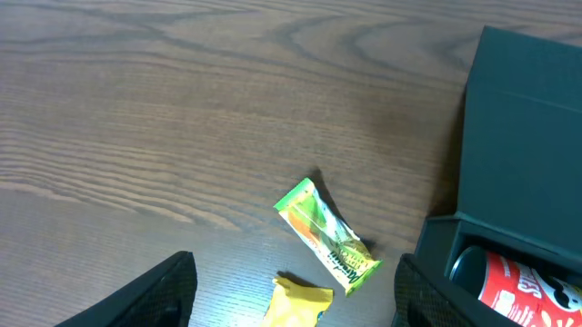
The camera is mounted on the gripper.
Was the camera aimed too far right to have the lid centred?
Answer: no
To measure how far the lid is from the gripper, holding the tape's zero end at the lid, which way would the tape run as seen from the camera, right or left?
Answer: left
